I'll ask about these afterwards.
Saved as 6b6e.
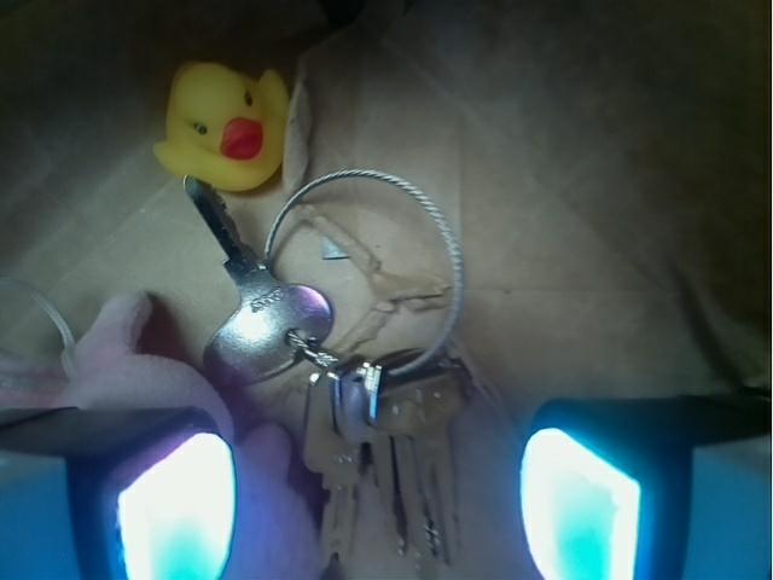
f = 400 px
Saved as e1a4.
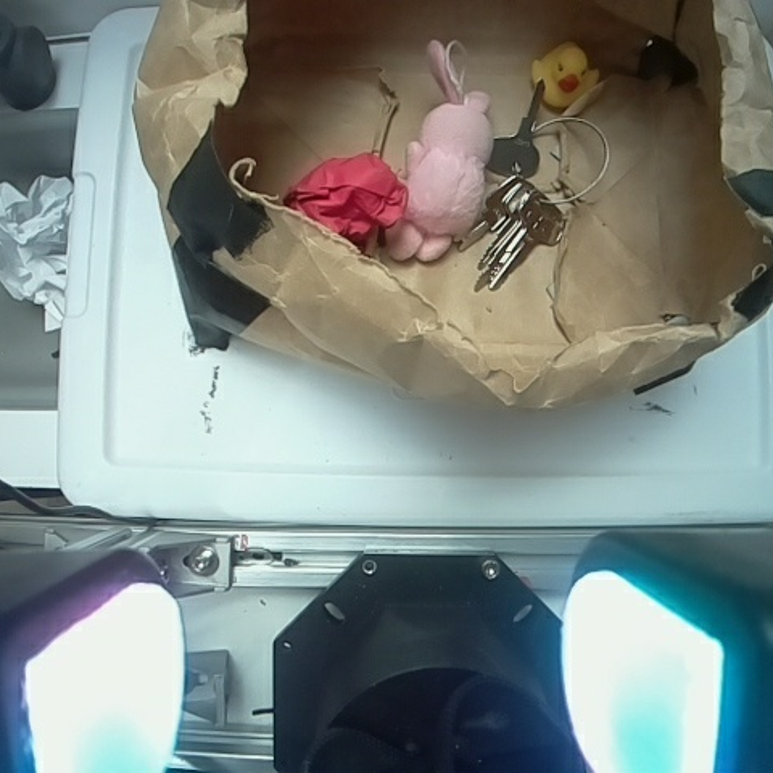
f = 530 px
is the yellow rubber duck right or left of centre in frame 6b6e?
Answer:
left
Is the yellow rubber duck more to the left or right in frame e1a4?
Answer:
right
